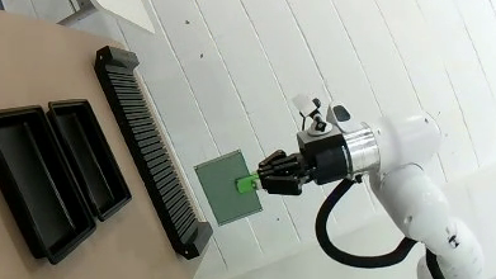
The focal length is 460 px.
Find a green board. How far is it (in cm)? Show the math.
Position in the image: (220, 173)
Edge pixels: (217, 157), (240, 218)
Span in pixels = √((240 − 217)² + (218 − 157)²) = 65 px
Actual span ≈ 10.8 cm
Distance from the camera = focal length × actual span / span in pixels = 460 × 10.8 / 65 = 76.4 cm
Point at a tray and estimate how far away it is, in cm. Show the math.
Position in the image: (37, 181)
Edge pixels: (4, 111), (69, 251)
Span in pixels = √((69 − 4)² + (251 − 111)²) = 154 px
Actual span ≈ 18.8 cm
Distance from the camera = focal length × actual span / span in pixels = 460 × 18.8 / 154 = 56.2 cm
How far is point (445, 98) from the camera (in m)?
1.784
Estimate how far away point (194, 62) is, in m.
2.073
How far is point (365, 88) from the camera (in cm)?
188.4
